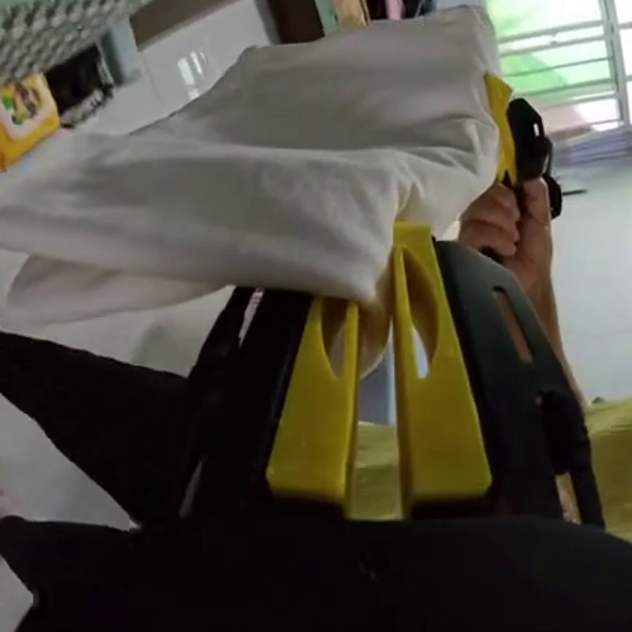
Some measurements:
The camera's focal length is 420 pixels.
Input: Who's closer to the camera, the surface at (613, 24) or the surface at (214, 0)?
Output: the surface at (214, 0)
Input: Who's closer to the camera, the surface at (623, 264) or the surface at (584, 176)?
Output: the surface at (623, 264)
Input: Who's closer to the camera, the surface at (587, 121) or the surface at (581, 35)?
Output: the surface at (581, 35)
Input: how far away is the surface at (599, 264) from the camera in this shot
Output: roughly 3.16 m
